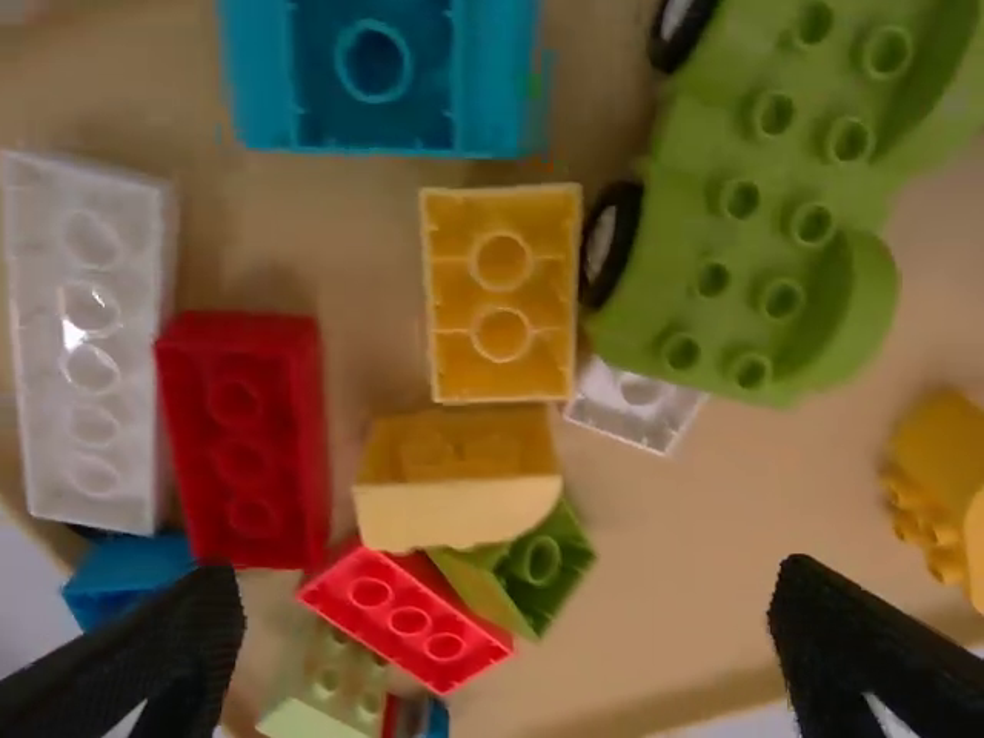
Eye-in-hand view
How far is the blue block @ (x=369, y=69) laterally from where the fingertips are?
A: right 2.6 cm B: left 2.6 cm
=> B: left 2.6 cm
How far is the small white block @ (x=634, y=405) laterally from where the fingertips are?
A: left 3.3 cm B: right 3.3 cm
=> B: right 3.3 cm
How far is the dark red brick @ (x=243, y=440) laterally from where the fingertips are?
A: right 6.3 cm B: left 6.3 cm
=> B: left 6.3 cm
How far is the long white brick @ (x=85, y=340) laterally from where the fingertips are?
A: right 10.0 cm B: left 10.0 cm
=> B: left 10.0 cm
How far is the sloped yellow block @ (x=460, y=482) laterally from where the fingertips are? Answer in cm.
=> left 1.1 cm
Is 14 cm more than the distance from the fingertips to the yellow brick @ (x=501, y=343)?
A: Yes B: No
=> A: Yes
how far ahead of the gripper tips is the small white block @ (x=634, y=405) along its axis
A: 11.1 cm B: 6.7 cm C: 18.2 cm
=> B: 6.7 cm
